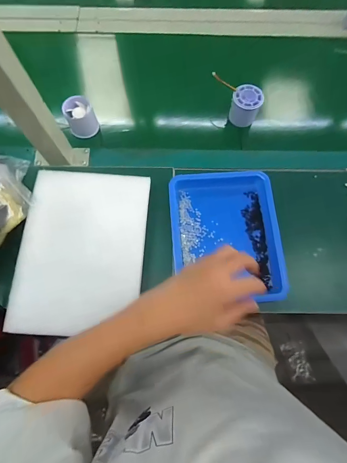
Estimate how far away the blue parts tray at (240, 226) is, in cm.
41.8
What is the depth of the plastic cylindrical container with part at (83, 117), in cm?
47.9
